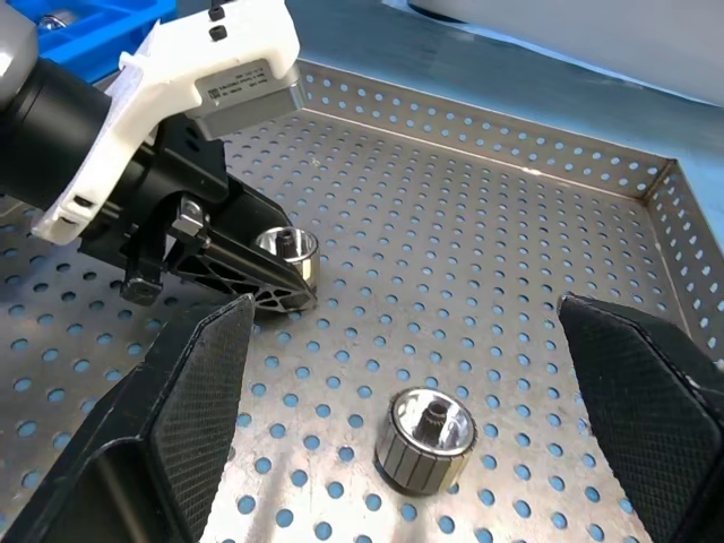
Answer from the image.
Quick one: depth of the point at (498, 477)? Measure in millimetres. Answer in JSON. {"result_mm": 187}
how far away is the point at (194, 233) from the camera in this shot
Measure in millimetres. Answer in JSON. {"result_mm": 165}
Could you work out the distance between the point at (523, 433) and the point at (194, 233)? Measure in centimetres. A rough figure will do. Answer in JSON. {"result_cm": 17}
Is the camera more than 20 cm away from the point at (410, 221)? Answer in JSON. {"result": true}
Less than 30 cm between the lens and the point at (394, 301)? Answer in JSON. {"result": true}
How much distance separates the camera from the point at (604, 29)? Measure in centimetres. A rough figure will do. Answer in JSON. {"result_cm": 53}
